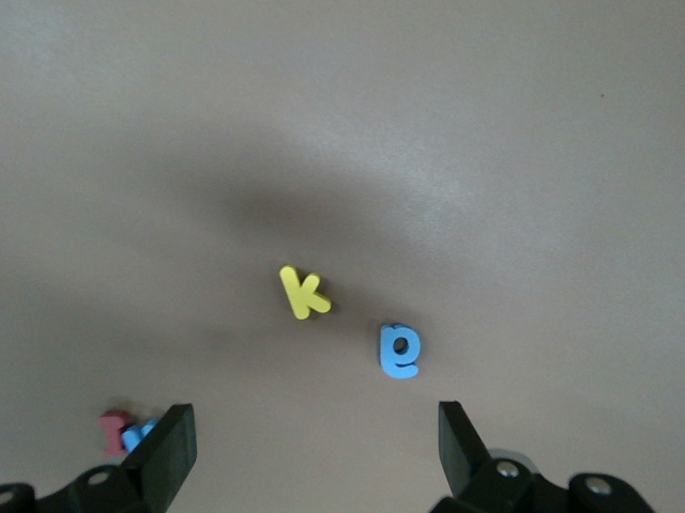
Input: I'm about to grab the small blue foam letter seen at x=398, y=366. How wide is it? Answer in a sentence.
Output: The width of the small blue foam letter seen at x=398, y=366 is 2.4 centimeters.
Input: Work out how far the small blue foam letter seen at x=398, y=366 is from the camera's viewpoint. Answer in a sentence.
Output: The camera's distance to the small blue foam letter seen at x=398, y=366 comes out to 25.7 centimeters.
